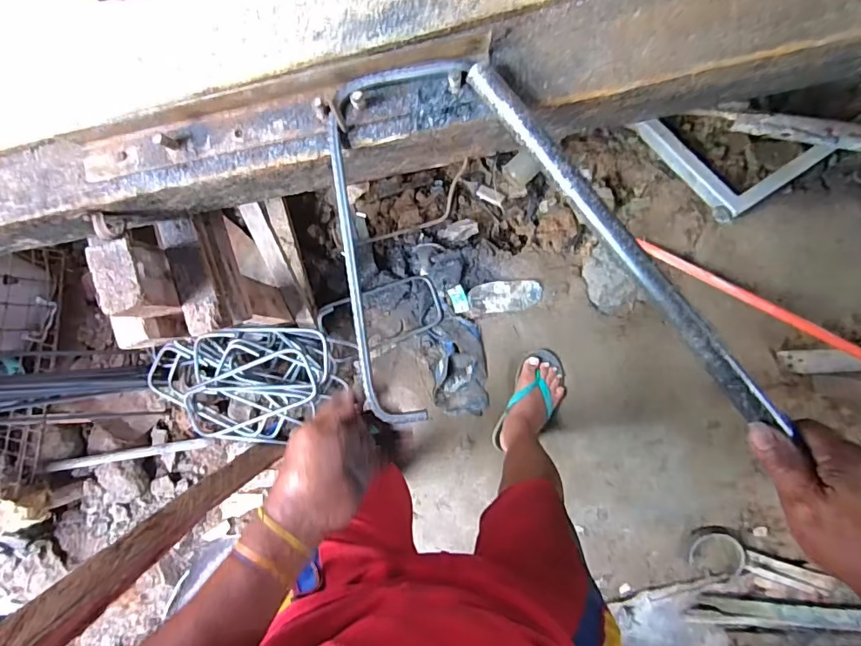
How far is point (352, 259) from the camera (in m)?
0.418
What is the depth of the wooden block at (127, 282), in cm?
53.8
